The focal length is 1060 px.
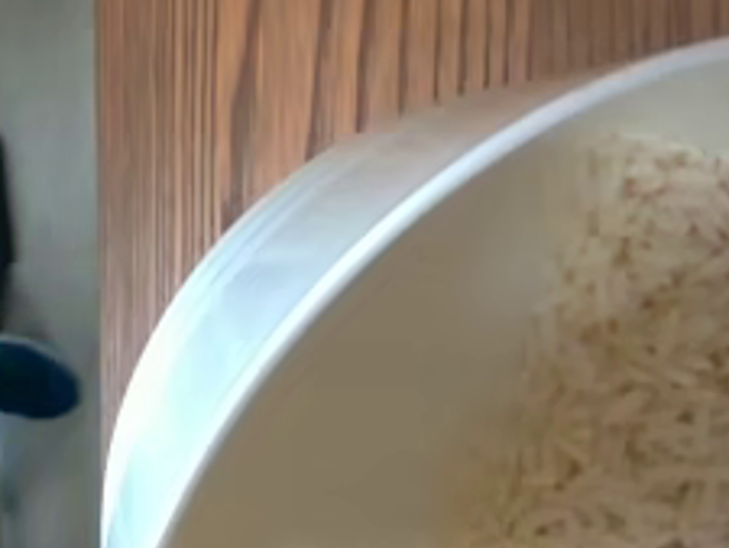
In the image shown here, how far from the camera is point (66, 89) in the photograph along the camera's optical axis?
1415 mm

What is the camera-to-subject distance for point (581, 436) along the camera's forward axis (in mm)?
128

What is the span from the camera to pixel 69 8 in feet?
4.620

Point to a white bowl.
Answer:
(270, 400)

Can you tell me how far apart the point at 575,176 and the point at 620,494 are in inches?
1.52

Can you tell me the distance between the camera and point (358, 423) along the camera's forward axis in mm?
120

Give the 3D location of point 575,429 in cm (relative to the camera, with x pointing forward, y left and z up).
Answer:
(12.8, -2.3, -1.8)

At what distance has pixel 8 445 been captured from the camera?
149.8cm

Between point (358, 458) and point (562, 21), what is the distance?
178 mm

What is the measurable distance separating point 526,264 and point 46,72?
1420 millimetres

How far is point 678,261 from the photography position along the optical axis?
123 mm

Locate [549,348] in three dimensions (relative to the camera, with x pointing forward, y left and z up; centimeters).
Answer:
(12.4, -1.9, -0.8)

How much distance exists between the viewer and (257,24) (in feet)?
1.030

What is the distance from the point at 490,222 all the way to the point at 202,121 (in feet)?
0.728

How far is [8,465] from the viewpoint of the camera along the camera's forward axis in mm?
1499
